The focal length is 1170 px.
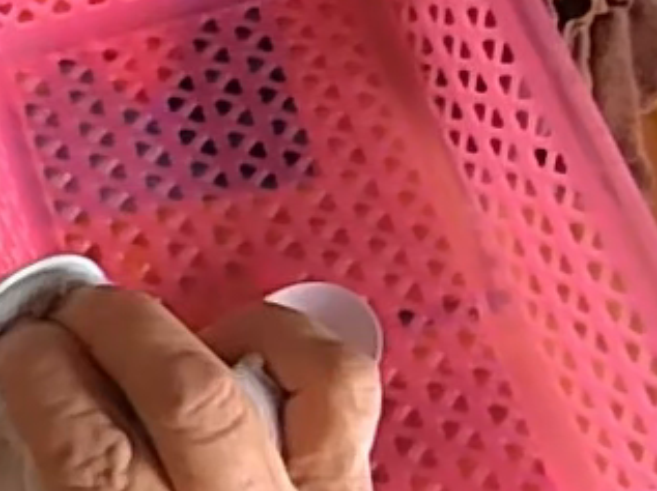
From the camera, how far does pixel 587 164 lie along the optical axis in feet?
1.304

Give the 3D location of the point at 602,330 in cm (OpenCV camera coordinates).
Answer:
(9.1, 2.8, 41.0)

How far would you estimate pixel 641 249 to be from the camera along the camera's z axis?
386 millimetres

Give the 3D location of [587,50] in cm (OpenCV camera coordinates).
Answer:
(10.1, -7.7, 47.5)

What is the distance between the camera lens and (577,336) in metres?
0.421

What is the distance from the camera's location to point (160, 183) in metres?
0.449

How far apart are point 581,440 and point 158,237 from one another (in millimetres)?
169

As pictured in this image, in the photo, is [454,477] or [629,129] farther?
[629,129]

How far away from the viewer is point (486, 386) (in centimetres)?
44.0

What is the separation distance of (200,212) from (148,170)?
0.087 feet

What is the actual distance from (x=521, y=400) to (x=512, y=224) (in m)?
0.065

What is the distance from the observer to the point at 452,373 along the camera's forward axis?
0.438m

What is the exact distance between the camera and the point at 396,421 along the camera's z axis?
1.409ft

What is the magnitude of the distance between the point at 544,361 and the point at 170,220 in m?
0.147

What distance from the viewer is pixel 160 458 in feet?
0.760

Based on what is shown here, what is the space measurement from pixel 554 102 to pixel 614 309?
71 mm

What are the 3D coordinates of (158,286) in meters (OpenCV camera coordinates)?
(-0.064, 0.015, 0.433)

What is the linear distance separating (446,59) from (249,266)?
109mm

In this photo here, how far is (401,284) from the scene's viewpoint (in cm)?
44.8

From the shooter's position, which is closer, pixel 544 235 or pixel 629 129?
pixel 544 235
